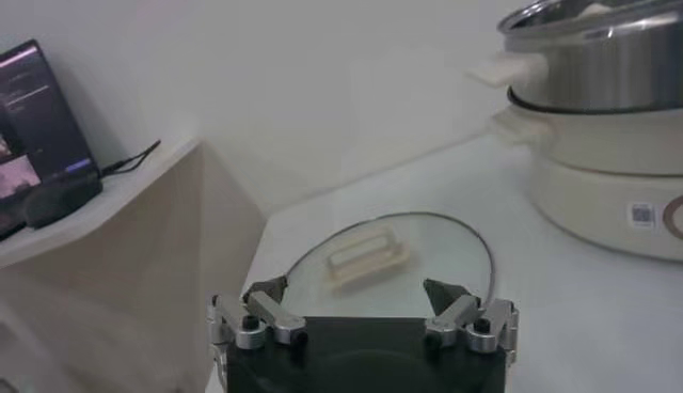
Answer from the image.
Q1. Between point column 330, row 110 and point column 110, row 298, which is at greater depth? Use a full sentence.
A1. Of the two, point column 330, row 110 and point column 110, row 298, the farther is point column 110, row 298.

Q2. Distance of point column 216, row 54 relative to point column 379, row 158? Use a full sentence.
A2. Point column 379, row 158 and point column 216, row 54 are 34.8 cm apart.

Q3. what is distance of point column 256, row 59 to the camera
Use a full sentence.
A3. In this image, the depth of point column 256, row 59 is roughly 61.1 cm.

Q4. What distance separates point column 216, row 54 from the camera? Use a full sentence.
A4. Measured from the camera, point column 216, row 54 is 60.8 cm away.

Q5. What's the z-distance of point column 379, row 158 from the camera? Use a full sentence.
A5. Measured from the camera, point column 379, row 158 is 68.7 cm away.

